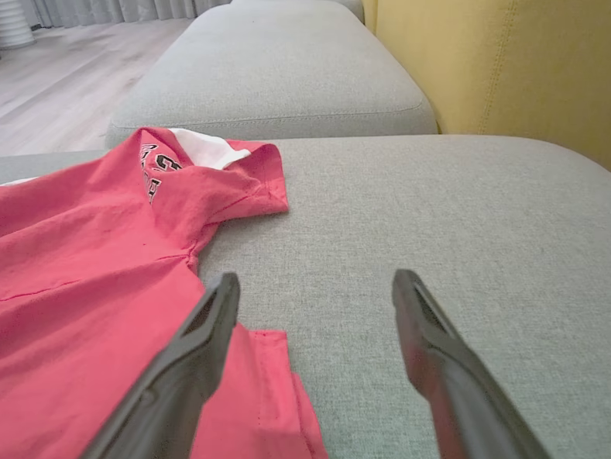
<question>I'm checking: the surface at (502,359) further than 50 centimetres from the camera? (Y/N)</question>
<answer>N.</answer>
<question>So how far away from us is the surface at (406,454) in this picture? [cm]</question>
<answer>In camera coordinates, the surface at (406,454) has a depth of 16.7 centimetres.</answer>
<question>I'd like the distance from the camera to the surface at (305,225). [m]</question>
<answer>The estimated depth of the surface at (305,225) from the camera is 0.292 metres.</answer>
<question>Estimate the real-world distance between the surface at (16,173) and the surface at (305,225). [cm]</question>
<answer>Measured in 3D, the distance from the surface at (16,173) to the surface at (305,225) is 31.8 centimetres.</answer>
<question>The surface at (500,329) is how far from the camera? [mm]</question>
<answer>Looking through the camera, the surface at (500,329) is about 216 millimetres away.</answer>
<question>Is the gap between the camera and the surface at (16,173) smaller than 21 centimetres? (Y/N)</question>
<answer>N.</answer>
